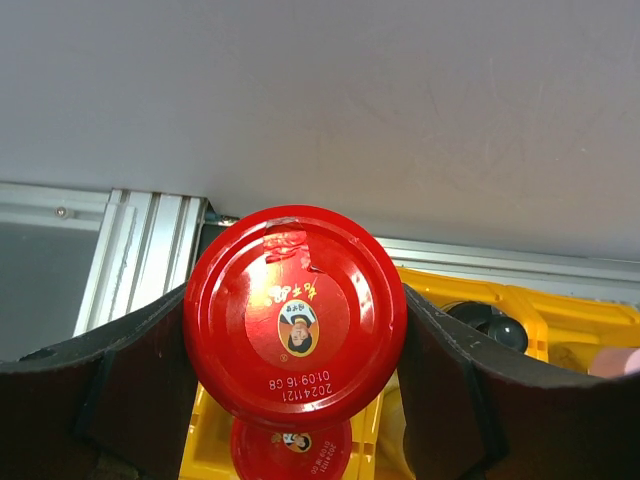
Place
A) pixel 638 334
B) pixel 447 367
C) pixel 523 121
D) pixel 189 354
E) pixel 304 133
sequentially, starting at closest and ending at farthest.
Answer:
pixel 447 367 → pixel 189 354 → pixel 523 121 → pixel 304 133 → pixel 638 334

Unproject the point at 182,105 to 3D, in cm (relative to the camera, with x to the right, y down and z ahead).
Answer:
(-8.5, -8.5, 24.3)

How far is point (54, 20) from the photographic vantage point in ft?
0.616

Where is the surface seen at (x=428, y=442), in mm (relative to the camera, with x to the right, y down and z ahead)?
(27, 50, 97)

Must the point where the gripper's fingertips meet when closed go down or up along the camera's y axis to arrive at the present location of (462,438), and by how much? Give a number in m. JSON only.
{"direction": "down", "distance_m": 0.020}

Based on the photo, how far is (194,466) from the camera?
0.253 metres

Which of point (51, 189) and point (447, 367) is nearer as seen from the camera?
point (447, 367)

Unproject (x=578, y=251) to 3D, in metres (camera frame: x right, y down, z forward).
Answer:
(0.279, 0.010, 0.417)

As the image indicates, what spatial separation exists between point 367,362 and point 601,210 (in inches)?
12.25

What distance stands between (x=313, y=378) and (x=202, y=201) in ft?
1.044

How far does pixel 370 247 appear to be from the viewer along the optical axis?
0.376 feet

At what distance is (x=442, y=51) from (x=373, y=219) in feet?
0.733

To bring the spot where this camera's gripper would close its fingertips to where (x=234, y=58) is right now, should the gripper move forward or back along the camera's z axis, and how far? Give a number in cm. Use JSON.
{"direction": "forward", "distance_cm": 5.0}

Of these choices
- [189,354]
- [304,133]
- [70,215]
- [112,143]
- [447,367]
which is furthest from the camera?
[70,215]

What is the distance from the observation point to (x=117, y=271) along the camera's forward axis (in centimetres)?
36.2

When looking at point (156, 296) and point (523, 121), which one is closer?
point (523, 121)

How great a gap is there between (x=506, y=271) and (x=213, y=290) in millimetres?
383

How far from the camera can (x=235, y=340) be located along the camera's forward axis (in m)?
0.109

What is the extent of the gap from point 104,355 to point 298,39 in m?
0.163

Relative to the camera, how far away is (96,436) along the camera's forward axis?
0.072 m

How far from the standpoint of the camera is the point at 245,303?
110 mm

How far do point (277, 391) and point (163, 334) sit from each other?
34 millimetres

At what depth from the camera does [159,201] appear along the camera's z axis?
38.7 centimetres

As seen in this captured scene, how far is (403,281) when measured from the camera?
333 millimetres

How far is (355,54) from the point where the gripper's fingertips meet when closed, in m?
0.119

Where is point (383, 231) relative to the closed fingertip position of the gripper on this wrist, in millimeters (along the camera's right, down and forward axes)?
(76, -30, 275)

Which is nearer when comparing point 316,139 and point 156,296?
point 316,139
